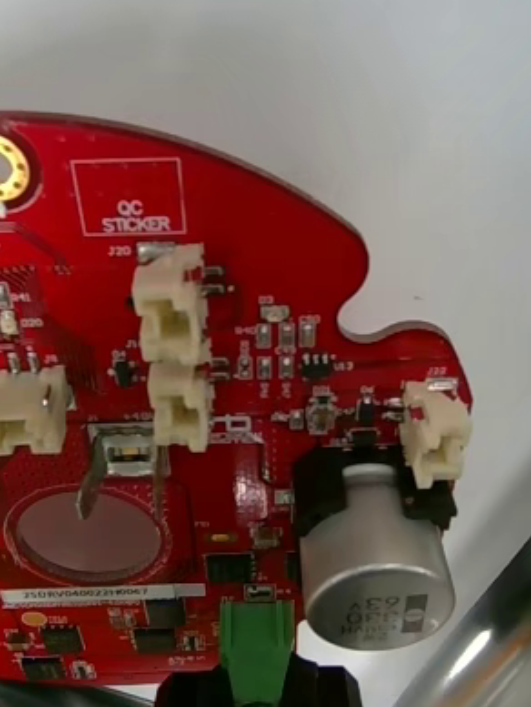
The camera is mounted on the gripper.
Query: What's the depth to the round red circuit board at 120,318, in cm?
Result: Estimated at 8.5 centimetres.
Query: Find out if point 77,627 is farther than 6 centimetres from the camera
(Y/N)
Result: Y
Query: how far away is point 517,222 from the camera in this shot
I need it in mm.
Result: The camera is 101 millimetres from point 517,222.
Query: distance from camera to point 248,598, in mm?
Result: Estimated at 112 millimetres.
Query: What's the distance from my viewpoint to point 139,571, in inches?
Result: 4.2 inches.
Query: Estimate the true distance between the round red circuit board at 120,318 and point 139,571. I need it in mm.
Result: About 44 millimetres, straight-line.
